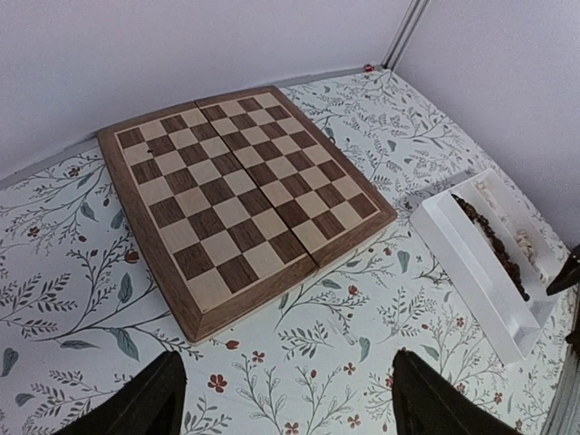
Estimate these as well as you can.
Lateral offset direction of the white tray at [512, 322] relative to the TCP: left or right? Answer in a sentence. The white tray at [512, 322] lies to the gripper's right.
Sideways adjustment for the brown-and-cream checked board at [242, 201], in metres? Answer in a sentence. To line the gripper up with the brown-and-cream checked board at [242, 201], it needs to move 0.049 m to the left.
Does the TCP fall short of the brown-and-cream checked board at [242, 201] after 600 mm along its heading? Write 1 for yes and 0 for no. 0
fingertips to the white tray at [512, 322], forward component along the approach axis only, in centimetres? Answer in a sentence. Along where the gripper points, the separation between its tips and the white tray at [512, 322] is 19.4 cm.
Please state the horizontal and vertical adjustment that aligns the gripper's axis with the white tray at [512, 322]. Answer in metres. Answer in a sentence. The in-plane displacement from the gripper axis to the white tray at [512, 322] amounts to 0.338 m to the right and 0.216 m down.
